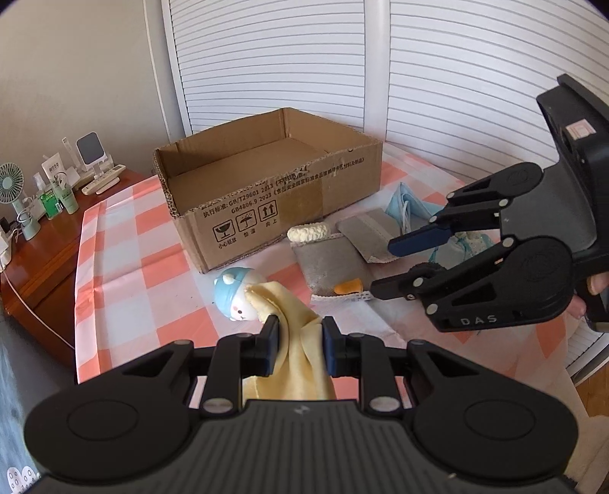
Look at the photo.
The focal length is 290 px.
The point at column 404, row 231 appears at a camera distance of 0.28 meters.
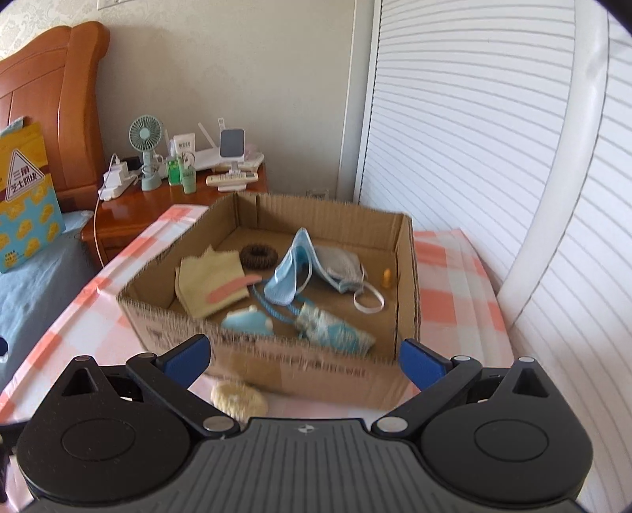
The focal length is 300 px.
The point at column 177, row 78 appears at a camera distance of 0.70 meters.
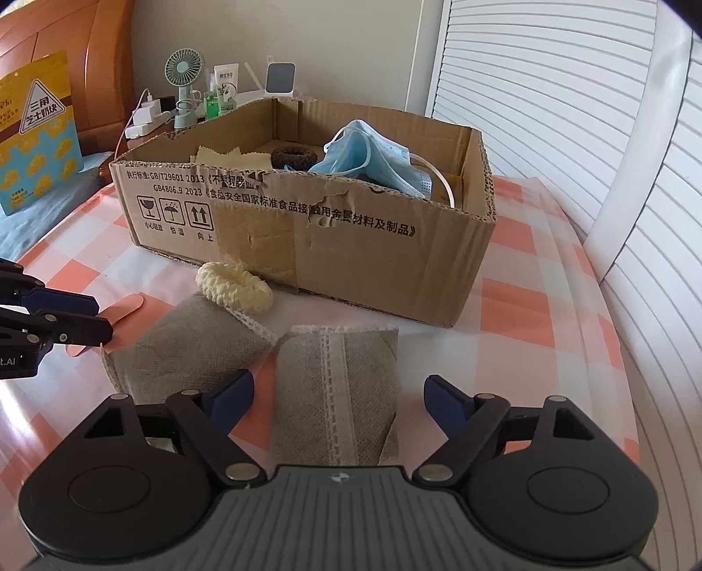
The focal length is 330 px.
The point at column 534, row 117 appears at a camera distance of 0.40 meters.
